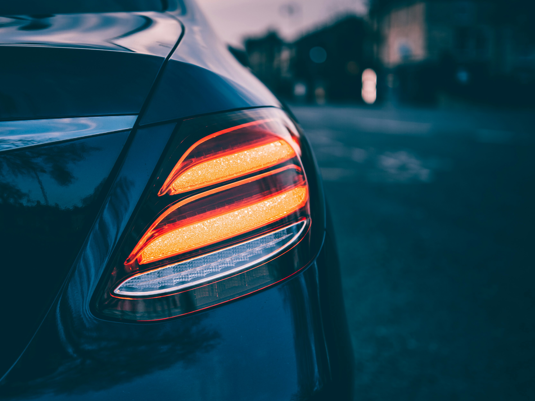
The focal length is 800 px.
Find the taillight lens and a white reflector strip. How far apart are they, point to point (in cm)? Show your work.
Taillight lens: pixel (215, 218), depth ≈ 122.2 cm
White reflector strip: pixel (211, 264), depth ≈ 120.1 cm
Difference across the image ≈ 6.9 cm
Depth difference = 122.2 − 120.1 = 2.1 cm
Total distance = √(difference across the image² + depth difference²) = √(6.9² + 2.1²) = 7.2 cm
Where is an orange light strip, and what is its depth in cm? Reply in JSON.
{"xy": [224, 225], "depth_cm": 122.1}
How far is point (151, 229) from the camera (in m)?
1.19
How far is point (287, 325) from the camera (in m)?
1.21
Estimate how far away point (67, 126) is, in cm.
115.8
